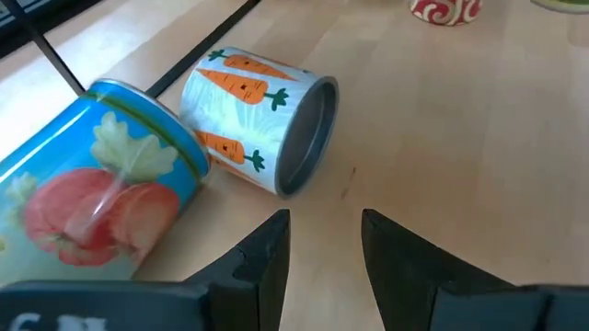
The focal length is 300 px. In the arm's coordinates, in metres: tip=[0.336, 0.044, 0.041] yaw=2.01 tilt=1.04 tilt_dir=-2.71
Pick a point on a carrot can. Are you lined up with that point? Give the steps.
Carrot can: at (267, 119)
Spot straight below the gripper: (317, 269)
Gap right in the image: about -0.022 m
Gap up in the image: about 0.042 m
Image right, in the arm's axes = (cos(yaw), sin(yaw)) = (cos(2.01), sin(2.01)) = (-0.425, 0.905)
Image up, in the arm's axes = (-sin(yaw), cos(yaw)) = (-0.905, -0.425)
Move = gap right * image right + gap up * image up = -0.022 * (-0.425, 0.905) + 0.042 * (-0.905, -0.425) = (-0.029, -0.038) m
Target = tip + move = (0.336, 0.044) + (-0.029, -0.038) = (0.307, 0.006) m
Distance to move = sqrt((-0.029)^2 + (-0.038)^2) = 0.048 m
Lined up (within 0.02 m)? 0.048 >= 0.02, so no
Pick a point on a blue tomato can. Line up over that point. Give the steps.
Blue tomato can: at (101, 175)
Spot straight below the gripper: (317, 269)
Gap right in the image: about -0.084 m
Gap up in the image: about 0.015 m
Image right, in the arm's axes = (cos(yaw), sin(yaw)) = (cos(2.01), sin(2.01)) = (-0.425, 0.905)
Image up, in the arm's axes = (-sin(yaw), cos(yaw)) = (-0.905, -0.425)
Move = gap right * image right + gap up * image up = -0.084 * (-0.425, 0.905) + 0.015 * (-0.905, -0.425) = (0.022, -0.082) m
Target = tip + move = (0.336, 0.044) + (0.022, -0.082) = (0.358, -0.038) m
Distance to move = sqrt(0.022^2 + (-0.082)^2) = 0.085 m
Lined up before moving (within 0.02 m)? 0.085 >= 0.02, so no
